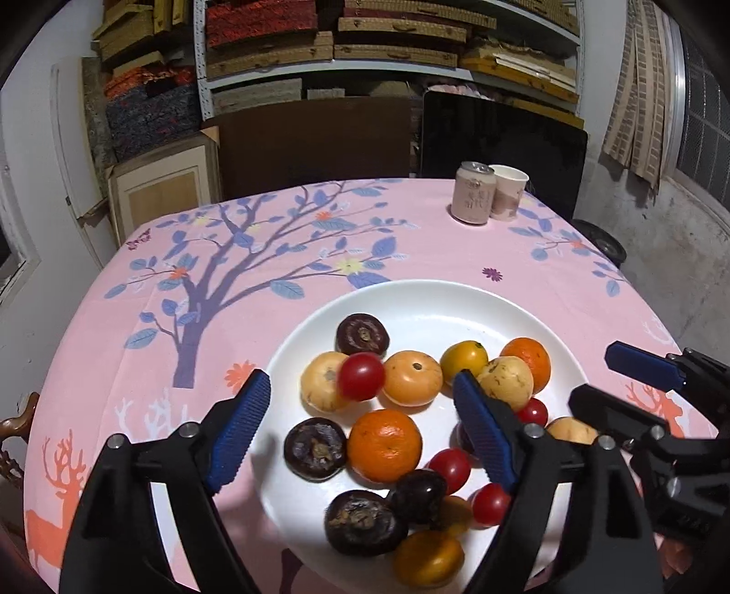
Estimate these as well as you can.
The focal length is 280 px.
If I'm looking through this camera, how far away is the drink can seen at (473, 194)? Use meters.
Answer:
Close to 0.371 meters.
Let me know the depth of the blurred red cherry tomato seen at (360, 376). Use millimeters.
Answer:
The depth is 161 millimeters.
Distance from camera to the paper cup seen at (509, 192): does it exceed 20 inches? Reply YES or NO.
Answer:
NO
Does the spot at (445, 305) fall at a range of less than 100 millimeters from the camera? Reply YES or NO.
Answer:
NO
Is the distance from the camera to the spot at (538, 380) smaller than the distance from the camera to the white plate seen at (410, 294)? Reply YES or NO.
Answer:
YES
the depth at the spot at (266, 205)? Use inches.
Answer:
About 17.6 inches.
